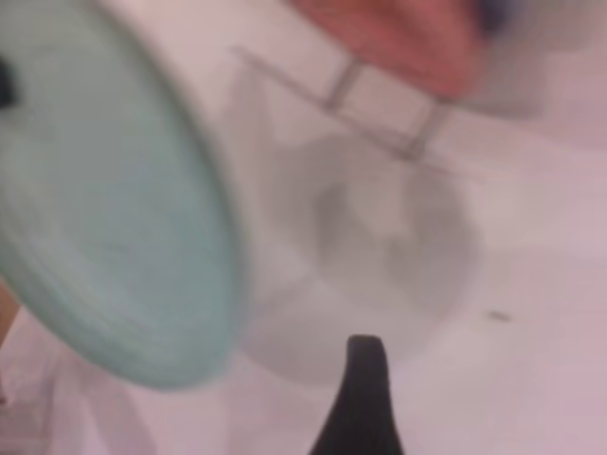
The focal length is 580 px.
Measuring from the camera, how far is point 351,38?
0.36m

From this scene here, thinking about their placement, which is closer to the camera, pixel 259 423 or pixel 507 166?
pixel 507 166

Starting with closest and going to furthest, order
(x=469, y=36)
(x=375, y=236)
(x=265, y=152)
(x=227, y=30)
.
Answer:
1. (x=469, y=36)
2. (x=375, y=236)
3. (x=265, y=152)
4. (x=227, y=30)

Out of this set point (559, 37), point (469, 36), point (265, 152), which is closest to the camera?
point (469, 36)

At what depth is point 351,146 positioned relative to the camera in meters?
0.38

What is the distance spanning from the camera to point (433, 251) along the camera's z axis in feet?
1.04

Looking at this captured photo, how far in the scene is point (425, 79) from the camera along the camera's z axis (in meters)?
0.32

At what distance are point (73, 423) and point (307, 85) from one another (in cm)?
36.3

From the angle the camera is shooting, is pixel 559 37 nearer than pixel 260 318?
Yes

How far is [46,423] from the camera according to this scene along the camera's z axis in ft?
1.72

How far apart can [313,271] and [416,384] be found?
0.10 m

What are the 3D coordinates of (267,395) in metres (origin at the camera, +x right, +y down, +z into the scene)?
(-0.020, 0.106, 0.375)

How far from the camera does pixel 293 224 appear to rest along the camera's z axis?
39.5 cm

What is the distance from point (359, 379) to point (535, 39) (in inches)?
10.44

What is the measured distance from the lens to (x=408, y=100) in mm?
353

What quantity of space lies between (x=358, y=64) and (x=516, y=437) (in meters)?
0.25

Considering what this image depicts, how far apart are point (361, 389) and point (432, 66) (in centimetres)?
23.3

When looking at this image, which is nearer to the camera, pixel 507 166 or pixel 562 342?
pixel 562 342

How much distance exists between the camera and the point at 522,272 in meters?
0.28

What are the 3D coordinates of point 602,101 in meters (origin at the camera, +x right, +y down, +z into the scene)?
(0.144, -0.062, 0.276)

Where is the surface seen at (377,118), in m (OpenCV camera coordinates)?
(0.051, -0.073, 0.367)

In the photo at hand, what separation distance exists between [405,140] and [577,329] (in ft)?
0.47

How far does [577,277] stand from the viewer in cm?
26.5
